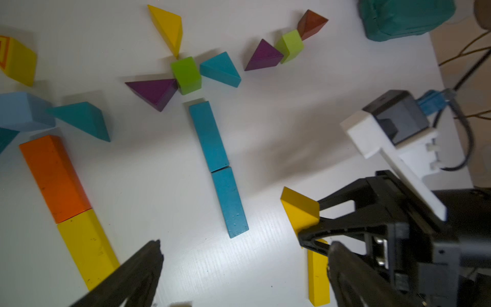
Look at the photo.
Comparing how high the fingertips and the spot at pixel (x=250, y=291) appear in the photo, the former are higher.
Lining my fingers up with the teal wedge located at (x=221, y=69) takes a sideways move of 3 centimetres to the left.
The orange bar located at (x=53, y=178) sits 23 centimetres from the gripper's fingertips.
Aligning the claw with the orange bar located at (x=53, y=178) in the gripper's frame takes 21 centimetres to the left and 2 centimetres down.
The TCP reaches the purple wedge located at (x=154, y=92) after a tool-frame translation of 11 centimetres to the left, 6 centimetres up and 16 centimetres forward.
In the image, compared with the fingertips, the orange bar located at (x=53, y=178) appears higher.
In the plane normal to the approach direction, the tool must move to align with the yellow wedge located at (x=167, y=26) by 10 centimetres to the left and 12 centimetres up.
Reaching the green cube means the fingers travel 8 centimetres to the left, 7 centimetres up and 18 centimetres forward.
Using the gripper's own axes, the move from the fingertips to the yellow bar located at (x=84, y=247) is 18 centimetres to the left, 9 centimetres down and 7 centimetres forward.
